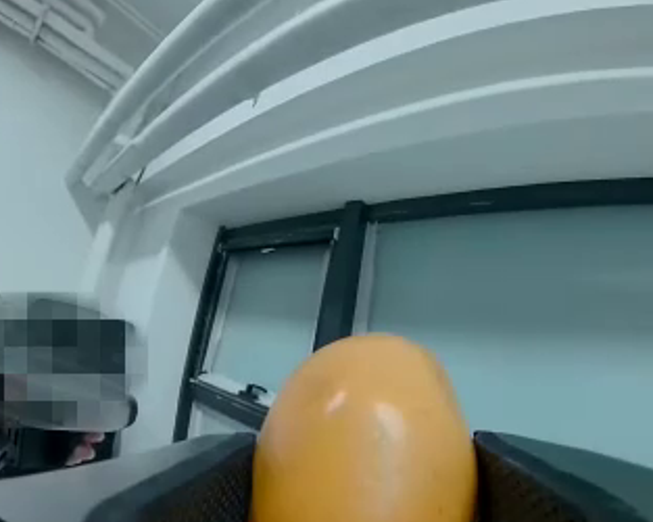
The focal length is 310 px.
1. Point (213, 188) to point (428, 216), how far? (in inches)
39.7
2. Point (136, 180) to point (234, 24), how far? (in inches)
62.6
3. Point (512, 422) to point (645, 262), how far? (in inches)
24.4
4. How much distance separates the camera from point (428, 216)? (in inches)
44.2
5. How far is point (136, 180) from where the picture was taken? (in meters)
2.007
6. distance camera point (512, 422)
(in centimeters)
74.1
